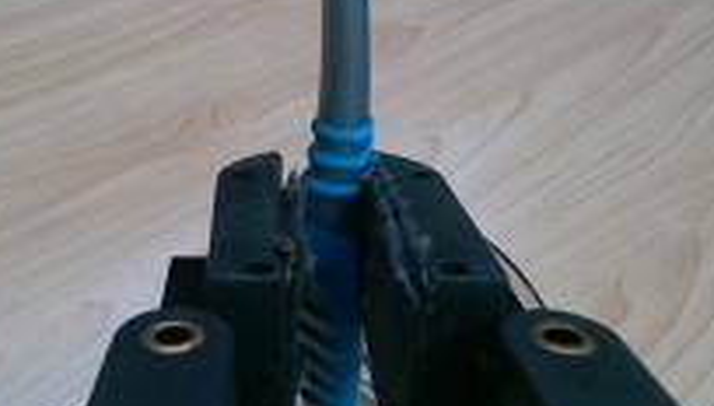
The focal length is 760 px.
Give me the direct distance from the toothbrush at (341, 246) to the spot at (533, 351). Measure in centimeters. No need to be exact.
4 centimeters.

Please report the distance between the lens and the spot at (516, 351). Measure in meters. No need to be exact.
0.07 meters.

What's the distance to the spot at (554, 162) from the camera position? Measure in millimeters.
362 millimeters.

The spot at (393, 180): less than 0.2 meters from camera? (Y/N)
Y.

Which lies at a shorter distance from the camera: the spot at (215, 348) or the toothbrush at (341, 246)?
The spot at (215, 348).

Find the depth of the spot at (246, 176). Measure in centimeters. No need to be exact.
11 centimeters.

